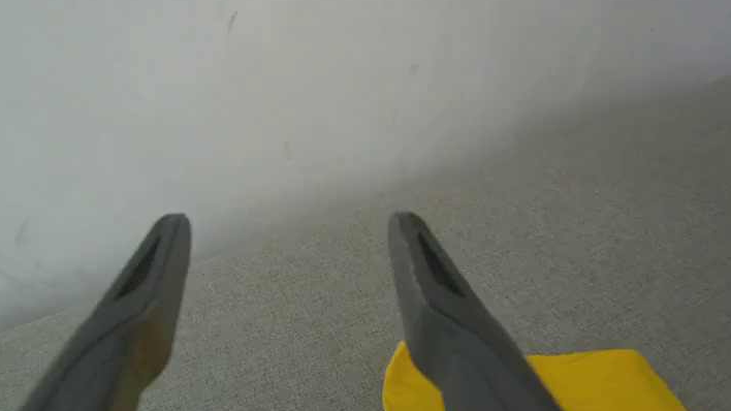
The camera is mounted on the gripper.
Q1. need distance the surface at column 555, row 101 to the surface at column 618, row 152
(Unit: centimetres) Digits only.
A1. 13.2

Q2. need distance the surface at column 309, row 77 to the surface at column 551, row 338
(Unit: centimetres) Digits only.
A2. 25.0

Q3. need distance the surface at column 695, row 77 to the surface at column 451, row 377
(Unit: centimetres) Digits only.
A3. 68.1

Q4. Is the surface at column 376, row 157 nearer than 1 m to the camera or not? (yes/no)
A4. Yes.

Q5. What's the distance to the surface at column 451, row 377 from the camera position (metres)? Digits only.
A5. 0.080

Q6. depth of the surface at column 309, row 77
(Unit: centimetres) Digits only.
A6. 40.2

